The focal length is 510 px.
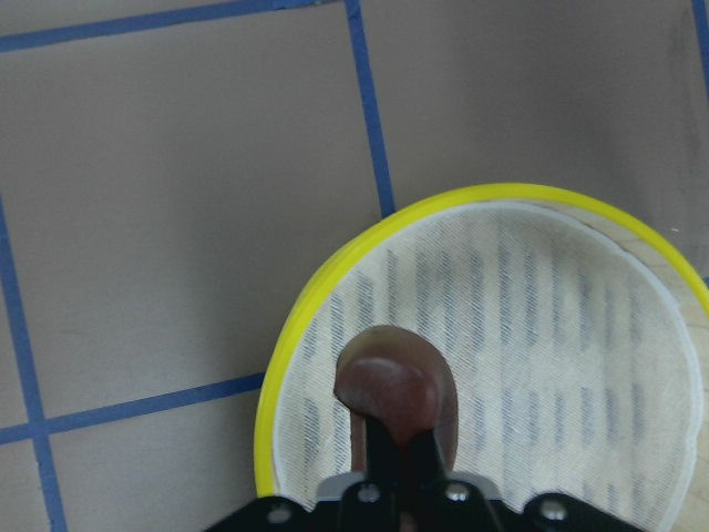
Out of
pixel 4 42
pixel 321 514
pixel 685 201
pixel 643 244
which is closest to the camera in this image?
pixel 321 514

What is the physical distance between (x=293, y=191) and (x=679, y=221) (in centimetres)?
26.8

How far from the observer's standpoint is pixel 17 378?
0.318m

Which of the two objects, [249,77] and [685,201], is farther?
[685,201]

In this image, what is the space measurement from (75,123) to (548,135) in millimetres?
307

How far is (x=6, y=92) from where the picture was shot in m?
0.316

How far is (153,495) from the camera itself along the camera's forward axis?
0.326 metres

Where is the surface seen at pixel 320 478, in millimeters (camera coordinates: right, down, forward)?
(-18, 100, 241)

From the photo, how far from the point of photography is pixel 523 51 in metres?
0.345

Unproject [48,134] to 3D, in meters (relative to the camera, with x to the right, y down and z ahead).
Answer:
(-0.194, -0.081, 0.318)

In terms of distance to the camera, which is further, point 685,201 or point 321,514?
point 685,201

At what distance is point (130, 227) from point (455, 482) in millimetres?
275

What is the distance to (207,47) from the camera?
1.071 ft

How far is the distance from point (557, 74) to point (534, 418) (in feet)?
0.754

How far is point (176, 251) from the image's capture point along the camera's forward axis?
1.069 feet

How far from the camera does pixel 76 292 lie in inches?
12.63

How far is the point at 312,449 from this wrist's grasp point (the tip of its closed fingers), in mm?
90

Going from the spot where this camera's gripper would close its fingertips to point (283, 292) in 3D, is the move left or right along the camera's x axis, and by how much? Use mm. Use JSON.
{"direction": "left", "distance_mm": 61}

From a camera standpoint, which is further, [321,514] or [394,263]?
[394,263]

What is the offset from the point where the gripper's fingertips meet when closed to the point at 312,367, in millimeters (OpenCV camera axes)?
(-33, -11, 77)

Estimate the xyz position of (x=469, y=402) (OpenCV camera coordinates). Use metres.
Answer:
(0.055, 0.069, 0.255)

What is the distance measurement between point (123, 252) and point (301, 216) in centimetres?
11.4

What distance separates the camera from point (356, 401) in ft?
0.497

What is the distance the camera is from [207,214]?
327 millimetres

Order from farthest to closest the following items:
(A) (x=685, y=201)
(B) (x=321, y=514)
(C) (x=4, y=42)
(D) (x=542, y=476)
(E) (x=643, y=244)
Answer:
(A) (x=685, y=201)
(C) (x=4, y=42)
(D) (x=542, y=476)
(E) (x=643, y=244)
(B) (x=321, y=514)

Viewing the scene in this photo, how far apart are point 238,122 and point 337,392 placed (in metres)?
0.229

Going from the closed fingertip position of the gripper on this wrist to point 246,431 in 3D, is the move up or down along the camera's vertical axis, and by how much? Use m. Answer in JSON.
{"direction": "down", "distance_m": 0.049}
